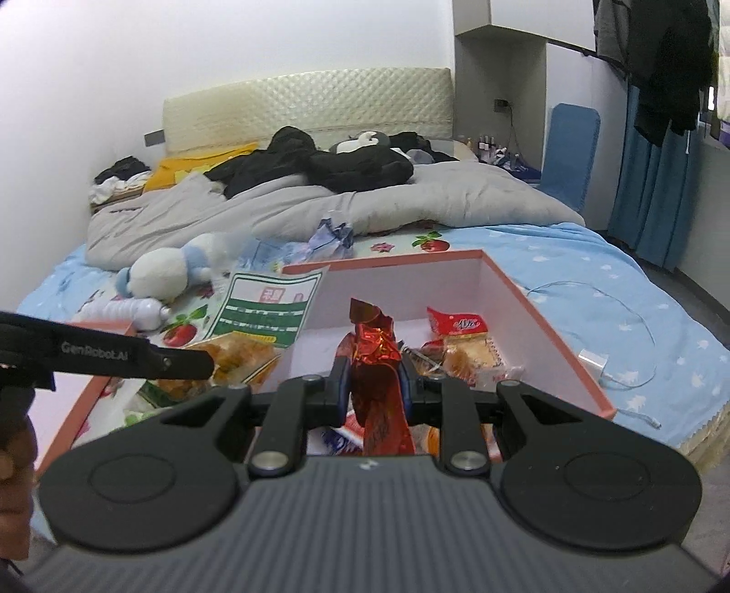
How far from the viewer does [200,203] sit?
0.975 metres

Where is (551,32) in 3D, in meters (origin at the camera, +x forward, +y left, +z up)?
(1.284, -1.004, 1.390)

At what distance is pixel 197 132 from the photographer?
177.5 cm

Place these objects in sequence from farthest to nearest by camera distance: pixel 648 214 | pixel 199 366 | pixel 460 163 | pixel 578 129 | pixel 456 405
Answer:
pixel 648 214 > pixel 578 129 > pixel 460 163 > pixel 199 366 > pixel 456 405

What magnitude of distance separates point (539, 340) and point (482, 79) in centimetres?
211.3

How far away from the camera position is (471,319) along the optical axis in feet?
1.691

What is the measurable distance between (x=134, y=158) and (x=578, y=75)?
2.916 metres

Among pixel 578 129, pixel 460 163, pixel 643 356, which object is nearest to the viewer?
pixel 643 356

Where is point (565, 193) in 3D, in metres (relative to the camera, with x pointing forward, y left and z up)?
(1.557, -1.048, 0.479)

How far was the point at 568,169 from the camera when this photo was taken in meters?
1.503

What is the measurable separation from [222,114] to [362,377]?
2.148 meters

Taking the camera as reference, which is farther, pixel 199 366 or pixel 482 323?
pixel 482 323

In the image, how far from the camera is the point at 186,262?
61.1 cm

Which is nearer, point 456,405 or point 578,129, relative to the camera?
point 456,405

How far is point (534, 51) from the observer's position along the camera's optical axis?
1.459m

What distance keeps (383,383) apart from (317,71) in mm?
2113

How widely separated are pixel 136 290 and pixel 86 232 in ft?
5.329

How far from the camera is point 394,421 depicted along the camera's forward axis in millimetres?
111

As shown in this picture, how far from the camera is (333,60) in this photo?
1763 millimetres

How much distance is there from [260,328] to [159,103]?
2.340m

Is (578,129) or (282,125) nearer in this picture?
(578,129)

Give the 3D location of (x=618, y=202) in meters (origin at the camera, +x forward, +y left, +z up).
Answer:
(1.891, -1.770, 0.571)

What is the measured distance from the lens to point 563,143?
1508 millimetres
